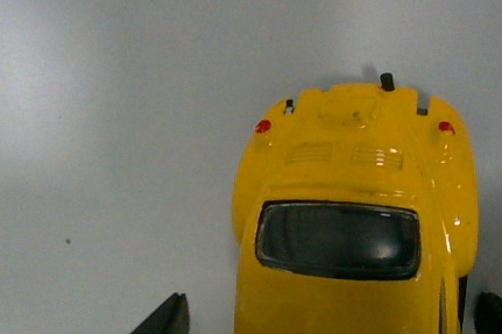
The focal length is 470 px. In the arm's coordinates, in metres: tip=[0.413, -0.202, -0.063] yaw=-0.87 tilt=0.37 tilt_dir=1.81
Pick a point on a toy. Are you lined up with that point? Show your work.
Toy: at (351, 308)
Where the gripper would land: (323, 296)
Error right in the picture ≈ 0.009 m
Error up in the picture ≈ 0.014 m (measured in the arm's xy plane; from this camera angle, the point appears below the landing spot)
Picture right, in the arm's axes = (cos(yaw), sin(yaw)) = (cos(-0.87), sin(-0.87)) = (0.645, -0.764)
Picture up, in the arm's axes = (-sin(yaw), cos(yaw)) = (0.764, 0.645)
Move = error right × picture right + error up × picture up = 0.009 × (0.645, -0.764) + 0.014 × (0.764, 0.645) = (0.017, 0.002) m
Target = tip + move = (0.413, -0.202) + (0.017, 0.002) = (0.430, -0.200) m
Length of the move = √(0.017² + 0.002²) = 0.017 m
Lined up (within 0.02 m)? 0.017 < 0.02, so yes
